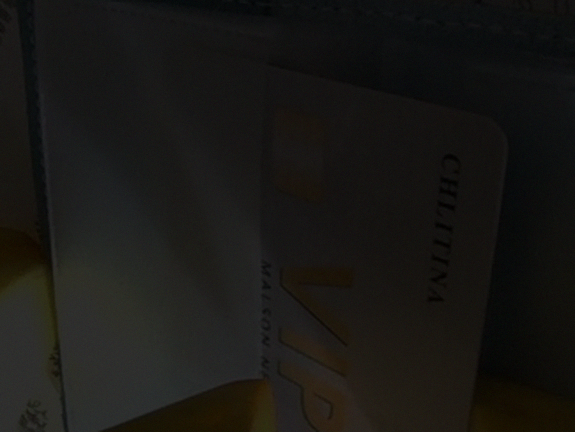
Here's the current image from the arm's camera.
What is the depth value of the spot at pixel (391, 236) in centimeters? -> 8.1 cm
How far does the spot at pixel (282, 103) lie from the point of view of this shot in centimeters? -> 8.8 cm
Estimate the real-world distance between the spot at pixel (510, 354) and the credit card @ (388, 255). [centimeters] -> 1.9 cm
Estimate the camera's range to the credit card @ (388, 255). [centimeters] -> 8.2 cm
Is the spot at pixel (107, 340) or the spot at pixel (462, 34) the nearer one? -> The spot at pixel (462, 34)
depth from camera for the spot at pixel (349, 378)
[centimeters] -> 9.1 cm
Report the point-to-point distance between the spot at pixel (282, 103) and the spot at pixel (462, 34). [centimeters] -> 2.4 cm
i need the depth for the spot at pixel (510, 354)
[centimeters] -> 8.3 cm
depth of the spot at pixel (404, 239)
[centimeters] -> 7.9 cm
